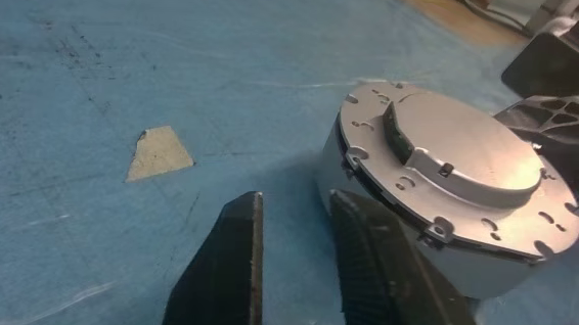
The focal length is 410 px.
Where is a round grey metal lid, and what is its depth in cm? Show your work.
Location: (441, 158)
Edge pixels: (351, 93), (559, 251)
Size in pixels = sqrt((559 - 351)^2 + (251 - 93)^2) = 261 px
Physical size: about 9.3 cm
Distance from the camera = focal length * physical size / size in pixels = 410 * 9.3 / 261 = 14.6 cm
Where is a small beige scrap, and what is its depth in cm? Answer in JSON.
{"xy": [162, 153], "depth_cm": 15.5}
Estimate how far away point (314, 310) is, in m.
0.13
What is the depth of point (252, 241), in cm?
7.4
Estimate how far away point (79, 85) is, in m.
0.17
